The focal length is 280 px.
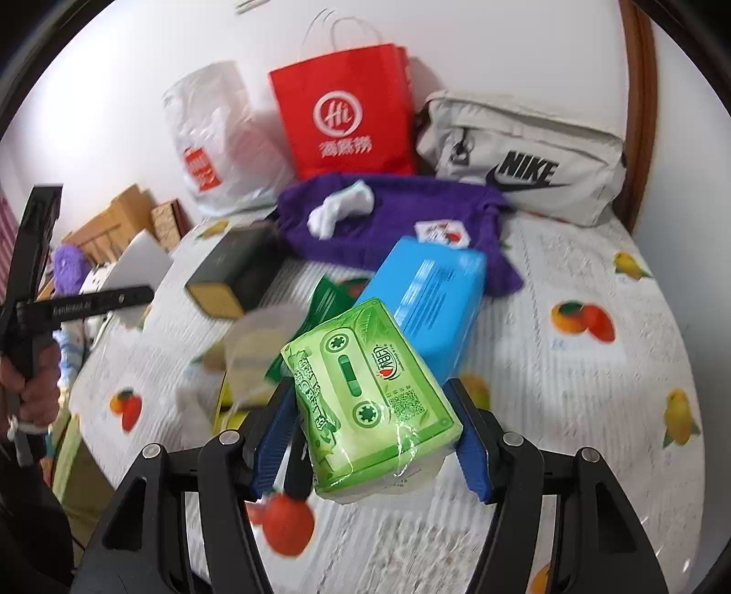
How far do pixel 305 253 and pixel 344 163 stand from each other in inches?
9.05

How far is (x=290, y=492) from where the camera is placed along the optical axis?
0.171 meters

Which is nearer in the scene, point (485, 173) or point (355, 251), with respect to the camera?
point (355, 251)

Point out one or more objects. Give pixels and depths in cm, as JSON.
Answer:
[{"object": "green tissue pack", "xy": [370, 402], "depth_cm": 9.6}, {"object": "dark open box", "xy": [233, 273], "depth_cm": 27.6}]

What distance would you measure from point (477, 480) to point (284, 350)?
93 millimetres

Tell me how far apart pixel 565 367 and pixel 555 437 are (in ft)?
0.225

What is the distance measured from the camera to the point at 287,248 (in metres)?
0.361

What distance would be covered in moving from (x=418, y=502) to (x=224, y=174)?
1.861 feet

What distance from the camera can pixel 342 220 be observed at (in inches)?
16.15

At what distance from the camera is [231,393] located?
20.8 cm

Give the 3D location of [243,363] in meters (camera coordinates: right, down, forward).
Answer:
(-0.115, 0.048, 0.232)

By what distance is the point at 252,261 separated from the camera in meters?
0.303

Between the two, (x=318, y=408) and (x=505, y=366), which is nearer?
(x=318, y=408)

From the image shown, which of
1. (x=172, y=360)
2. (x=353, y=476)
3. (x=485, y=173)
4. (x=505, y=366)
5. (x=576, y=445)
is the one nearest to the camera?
(x=353, y=476)

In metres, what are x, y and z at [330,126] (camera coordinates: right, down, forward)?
(-0.072, -0.323, 0.416)

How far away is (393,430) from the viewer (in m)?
0.089

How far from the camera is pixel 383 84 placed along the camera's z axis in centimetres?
34.2

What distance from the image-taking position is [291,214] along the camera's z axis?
1.425ft
